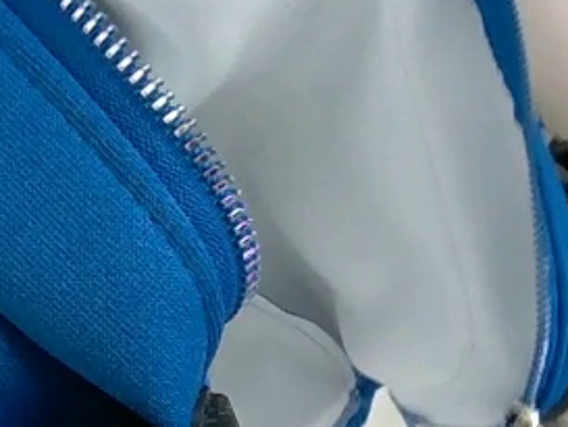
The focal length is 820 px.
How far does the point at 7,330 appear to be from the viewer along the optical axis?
0.384ft

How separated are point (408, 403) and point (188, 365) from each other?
166 mm

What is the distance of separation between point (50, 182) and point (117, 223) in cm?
1.1

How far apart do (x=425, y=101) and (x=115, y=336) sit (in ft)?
0.441

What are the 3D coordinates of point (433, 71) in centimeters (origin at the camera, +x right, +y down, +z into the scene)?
(3.8, -3.6, 22.0)

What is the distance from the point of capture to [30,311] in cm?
11.2

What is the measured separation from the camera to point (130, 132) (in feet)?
0.389

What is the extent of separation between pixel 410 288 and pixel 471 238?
0.076 feet

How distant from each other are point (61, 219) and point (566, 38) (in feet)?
2.295

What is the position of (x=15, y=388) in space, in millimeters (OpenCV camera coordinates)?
(-40, 26, 117)

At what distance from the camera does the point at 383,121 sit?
0.738 ft

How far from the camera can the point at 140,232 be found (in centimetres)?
11.5

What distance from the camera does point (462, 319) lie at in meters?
0.241

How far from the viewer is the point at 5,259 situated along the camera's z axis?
0.112 m

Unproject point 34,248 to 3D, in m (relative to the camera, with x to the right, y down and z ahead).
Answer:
(-0.035, 0.005, 0.111)

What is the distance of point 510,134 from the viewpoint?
0.231 m

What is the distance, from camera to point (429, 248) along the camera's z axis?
0.240 meters
